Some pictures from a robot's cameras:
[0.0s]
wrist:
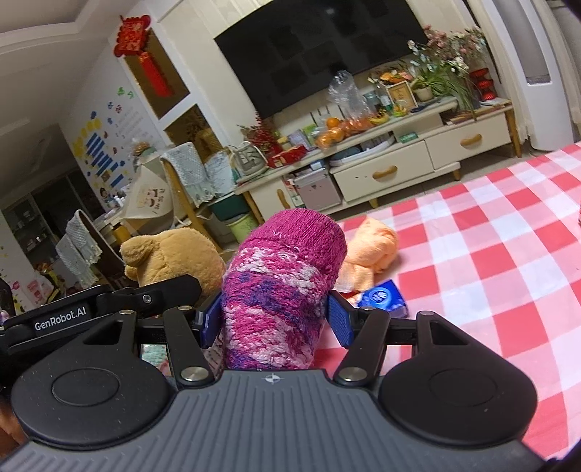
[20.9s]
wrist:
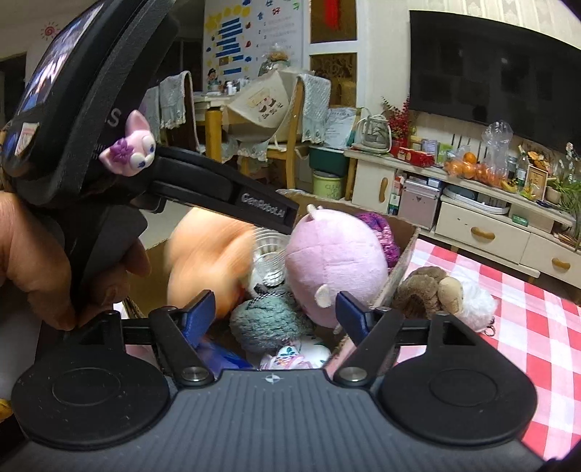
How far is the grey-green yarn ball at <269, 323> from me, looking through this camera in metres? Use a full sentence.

Looking through the camera, the grey-green yarn ball at <269, 323> is about 0.21 meters away.

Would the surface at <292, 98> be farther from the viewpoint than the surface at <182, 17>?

no

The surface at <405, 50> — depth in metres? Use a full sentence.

The camera depth at the surface at <405, 50> is 1.24 meters.

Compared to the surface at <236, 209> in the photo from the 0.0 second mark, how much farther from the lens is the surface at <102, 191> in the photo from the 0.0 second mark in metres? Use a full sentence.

Depth-wise, the surface at <102, 191> in the photo from the 0.0 second mark exceeds the surface at <236, 209> in the photo from the 0.0 second mark by 0.81 meters.

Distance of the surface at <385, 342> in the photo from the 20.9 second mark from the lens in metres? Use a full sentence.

In camera coordinates, the surface at <385, 342> in the photo from the 20.9 second mark has a depth of 0.07 meters.

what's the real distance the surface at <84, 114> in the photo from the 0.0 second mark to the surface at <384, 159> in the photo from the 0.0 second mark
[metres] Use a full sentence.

From the surface at <84, 114> in the photo from the 0.0 second mark to the surface at <384, 159> in the photo from the 0.0 second mark it is 2.79 meters.

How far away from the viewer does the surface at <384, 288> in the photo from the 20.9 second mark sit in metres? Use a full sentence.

The z-distance from the camera to the surface at <384, 288> in the photo from the 20.9 second mark is 0.20 meters.

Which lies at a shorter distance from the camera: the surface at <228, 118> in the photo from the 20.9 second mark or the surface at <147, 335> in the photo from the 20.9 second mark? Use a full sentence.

Between the surface at <228, 118> in the photo from the 20.9 second mark and the surface at <147, 335> in the photo from the 20.9 second mark, the one more in the foreground is the surface at <147, 335> in the photo from the 20.9 second mark.

